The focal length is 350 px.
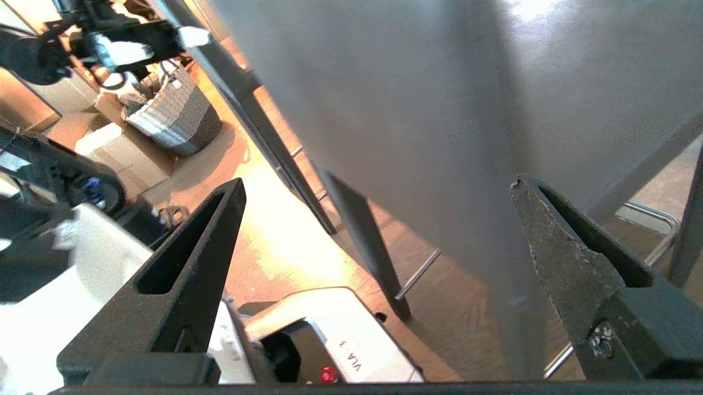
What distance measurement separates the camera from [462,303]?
0.816m

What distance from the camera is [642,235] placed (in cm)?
75.6

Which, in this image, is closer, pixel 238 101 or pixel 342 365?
pixel 342 365

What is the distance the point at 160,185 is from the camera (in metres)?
1.806

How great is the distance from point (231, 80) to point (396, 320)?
2.191ft

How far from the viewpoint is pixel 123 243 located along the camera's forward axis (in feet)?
1.144

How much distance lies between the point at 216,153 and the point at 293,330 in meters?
1.380

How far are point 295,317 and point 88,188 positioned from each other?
0.410 meters

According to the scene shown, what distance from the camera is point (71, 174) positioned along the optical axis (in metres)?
0.527

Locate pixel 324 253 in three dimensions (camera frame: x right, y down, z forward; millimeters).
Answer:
(-99, 163, 1084)

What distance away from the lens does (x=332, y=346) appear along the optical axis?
2.006 ft

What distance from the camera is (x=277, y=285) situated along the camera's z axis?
3.524 ft

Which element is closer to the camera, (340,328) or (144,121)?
(340,328)

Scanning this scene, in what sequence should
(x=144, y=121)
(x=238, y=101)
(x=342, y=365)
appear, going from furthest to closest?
(x=144, y=121)
(x=238, y=101)
(x=342, y=365)

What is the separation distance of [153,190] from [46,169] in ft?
4.587

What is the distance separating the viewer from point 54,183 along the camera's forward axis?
513 mm

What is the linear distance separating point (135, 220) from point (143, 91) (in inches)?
57.47

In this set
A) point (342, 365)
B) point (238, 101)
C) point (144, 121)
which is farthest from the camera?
point (144, 121)

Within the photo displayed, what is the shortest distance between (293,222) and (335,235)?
0.192m

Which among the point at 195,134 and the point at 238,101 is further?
the point at 195,134

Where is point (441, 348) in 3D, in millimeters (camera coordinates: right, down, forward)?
(185, 322, 769)

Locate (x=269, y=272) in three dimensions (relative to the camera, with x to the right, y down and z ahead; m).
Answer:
(-0.276, 0.227, 1.117)

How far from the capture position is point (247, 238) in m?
1.262
